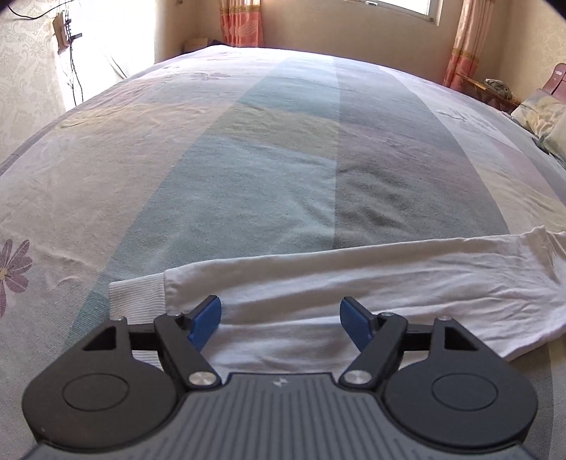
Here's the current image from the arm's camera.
sensor-to-point at (444, 275) distance = 19.1 cm
depth reading for the point at (499, 300) = 17.1 cm
farthest of the point at (58, 271) and the point at (180, 32) = The point at (180, 32)
sensor-to-point at (287, 39) distance = 175.3 cm
depth to the point at (374, 150) = 32.3 cm
distance from camera to the point at (240, 28) = 157.1 cm
